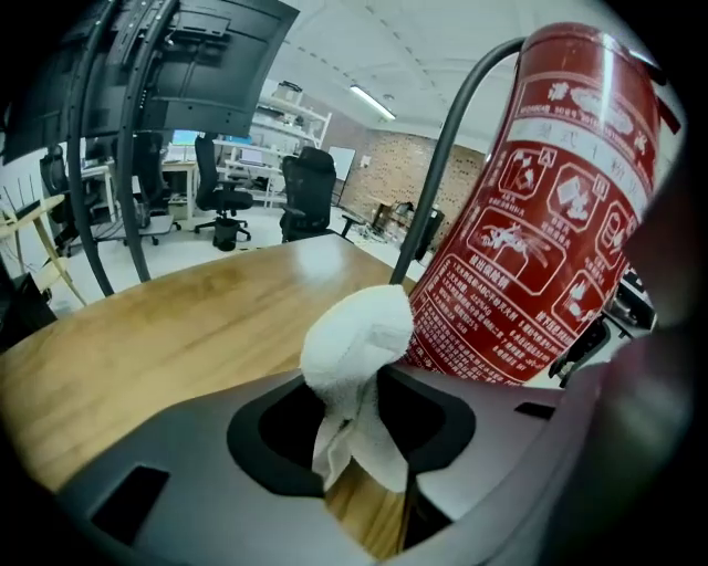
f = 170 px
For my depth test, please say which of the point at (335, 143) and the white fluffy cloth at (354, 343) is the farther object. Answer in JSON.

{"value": "point at (335, 143)"}

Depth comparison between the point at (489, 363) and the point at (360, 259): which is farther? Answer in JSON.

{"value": "point at (360, 259)"}

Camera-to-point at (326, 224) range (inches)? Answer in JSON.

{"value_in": 60.6}

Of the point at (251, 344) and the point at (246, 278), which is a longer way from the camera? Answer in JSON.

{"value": "point at (246, 278)"}

